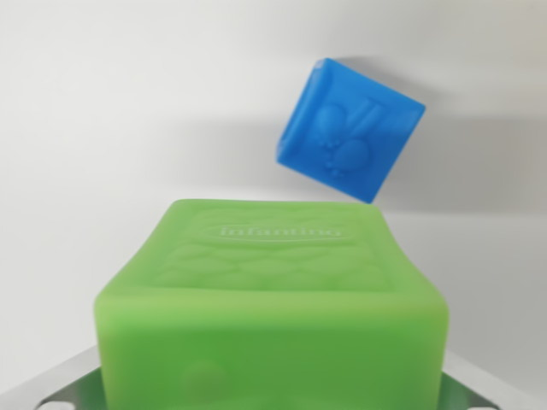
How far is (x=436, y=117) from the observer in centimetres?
25.7

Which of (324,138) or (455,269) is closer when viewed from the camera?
(324,138)

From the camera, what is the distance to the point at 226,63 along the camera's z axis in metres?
0.249

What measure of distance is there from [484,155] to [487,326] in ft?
0.388

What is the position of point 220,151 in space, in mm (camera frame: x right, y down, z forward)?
(-36, -33, 262)

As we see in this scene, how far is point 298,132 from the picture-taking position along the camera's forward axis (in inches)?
8.32

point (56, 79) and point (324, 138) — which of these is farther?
point (56, 79)

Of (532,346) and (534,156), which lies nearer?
(534,156)

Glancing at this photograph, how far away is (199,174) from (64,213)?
0.089m

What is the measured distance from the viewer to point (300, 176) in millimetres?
266

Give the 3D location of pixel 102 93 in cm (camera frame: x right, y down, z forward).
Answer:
(-10.4, -6.6, 25.3)

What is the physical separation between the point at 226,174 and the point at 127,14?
10.4 centimetres

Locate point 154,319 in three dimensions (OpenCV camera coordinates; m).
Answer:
(-0.020, 0.018, 0.068)

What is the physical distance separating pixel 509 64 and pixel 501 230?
0.100 m

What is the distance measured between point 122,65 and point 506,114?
0.225 m

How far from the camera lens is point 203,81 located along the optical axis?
251 millimetres

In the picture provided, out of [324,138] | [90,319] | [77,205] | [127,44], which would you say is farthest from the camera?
[90,319]

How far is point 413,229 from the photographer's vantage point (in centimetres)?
27.6

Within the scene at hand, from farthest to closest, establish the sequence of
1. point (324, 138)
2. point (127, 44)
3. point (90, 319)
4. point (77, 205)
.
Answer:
1. point (90, 319)
2. point (77, 205)
3. point (127, 44)
4. point (324, 138)

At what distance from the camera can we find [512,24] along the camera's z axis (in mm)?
243

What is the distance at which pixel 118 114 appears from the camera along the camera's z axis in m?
0.257

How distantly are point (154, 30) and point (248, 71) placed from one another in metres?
0.056

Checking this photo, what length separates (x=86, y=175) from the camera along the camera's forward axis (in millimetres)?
267
